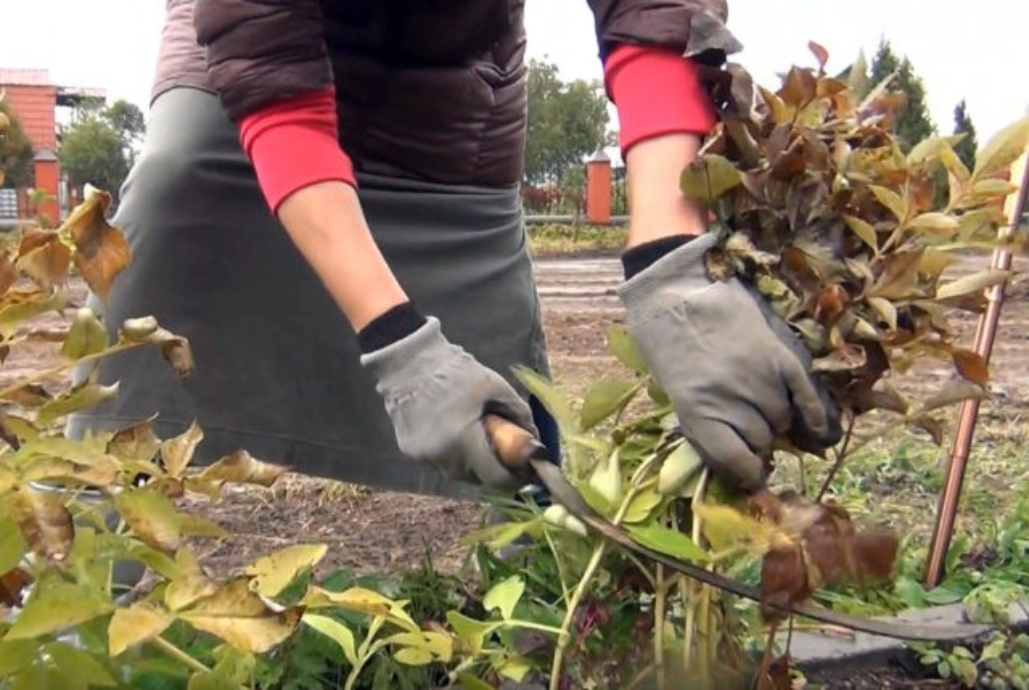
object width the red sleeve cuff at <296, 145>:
0.3ft
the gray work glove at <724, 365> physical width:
0.3ft
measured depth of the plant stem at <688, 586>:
4.3ft
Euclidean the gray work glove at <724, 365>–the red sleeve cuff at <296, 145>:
1.3ft
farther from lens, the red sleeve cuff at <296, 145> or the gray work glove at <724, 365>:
The red sleeve cuff
